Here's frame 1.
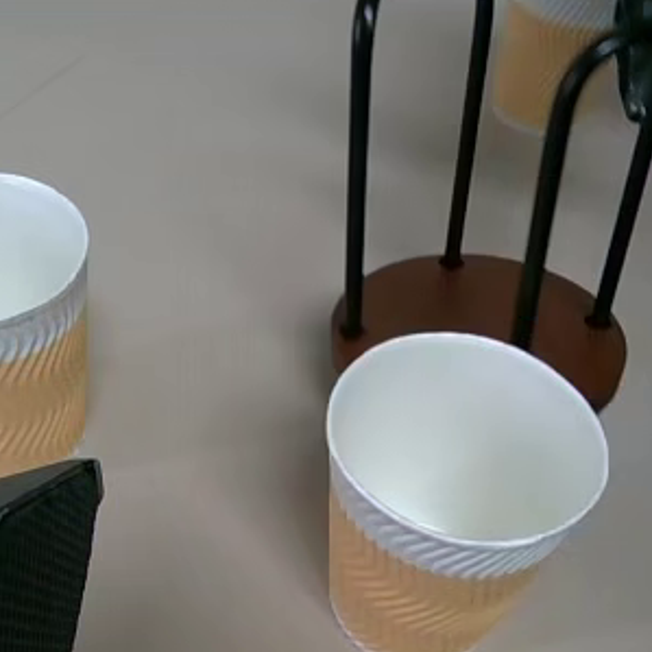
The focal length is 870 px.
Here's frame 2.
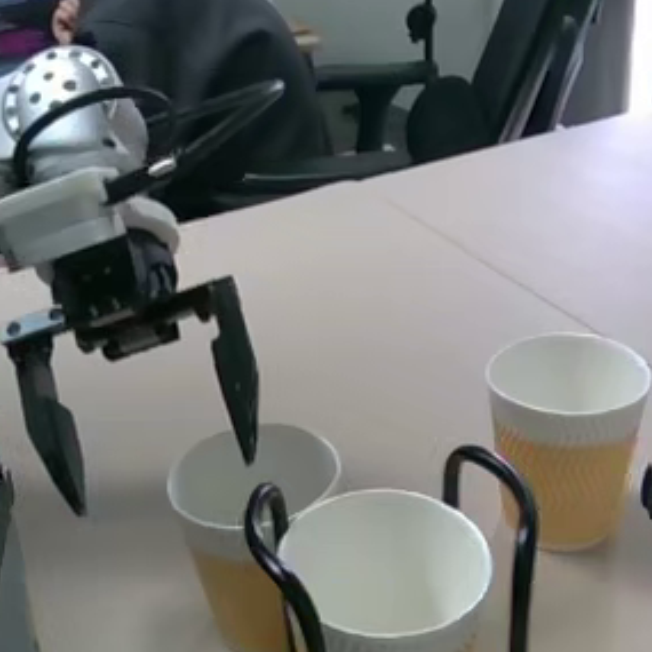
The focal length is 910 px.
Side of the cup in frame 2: right.
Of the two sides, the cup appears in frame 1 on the right.
